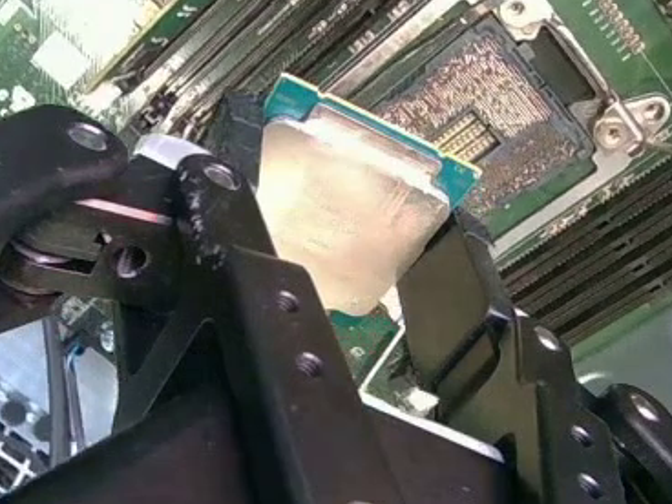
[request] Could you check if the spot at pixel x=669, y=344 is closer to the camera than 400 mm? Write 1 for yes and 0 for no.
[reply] 1
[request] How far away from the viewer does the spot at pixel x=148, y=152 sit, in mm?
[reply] About 118 mm
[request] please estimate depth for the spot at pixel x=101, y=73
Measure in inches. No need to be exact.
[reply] About 7 in
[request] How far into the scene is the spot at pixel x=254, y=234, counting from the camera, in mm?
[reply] About 101 mm
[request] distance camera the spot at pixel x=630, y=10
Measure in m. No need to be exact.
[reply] About 0.19 m
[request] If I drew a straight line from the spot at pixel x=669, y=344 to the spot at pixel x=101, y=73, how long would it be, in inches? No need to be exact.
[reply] About 7 in
